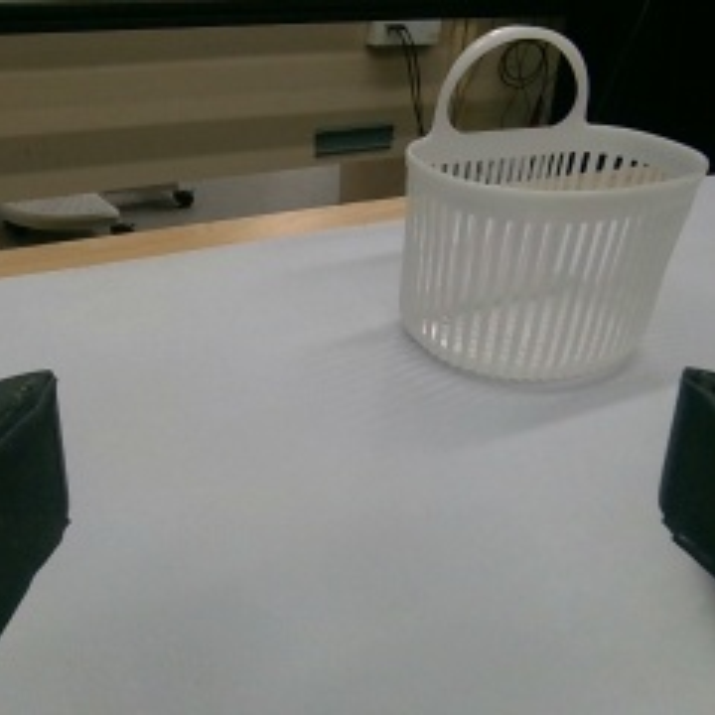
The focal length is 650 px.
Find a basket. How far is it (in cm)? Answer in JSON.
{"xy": [549, 207], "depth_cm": 24.7}
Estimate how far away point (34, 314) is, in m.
0.355
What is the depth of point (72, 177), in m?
1.387
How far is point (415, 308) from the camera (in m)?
0.315
